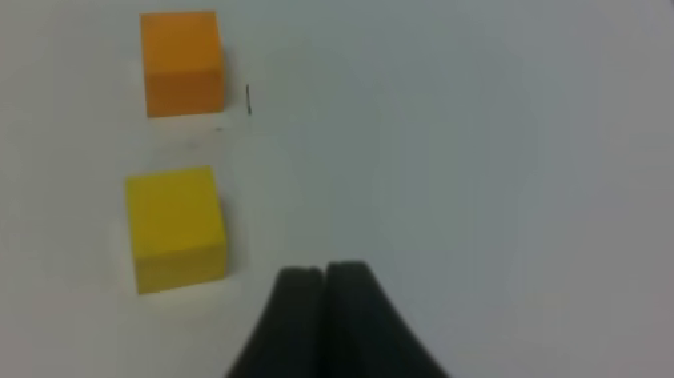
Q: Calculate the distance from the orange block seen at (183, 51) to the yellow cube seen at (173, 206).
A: roughly 91 millimeters
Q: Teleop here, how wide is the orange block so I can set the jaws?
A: roughly 40 millimeters
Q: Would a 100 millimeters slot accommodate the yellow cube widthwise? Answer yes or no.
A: yes
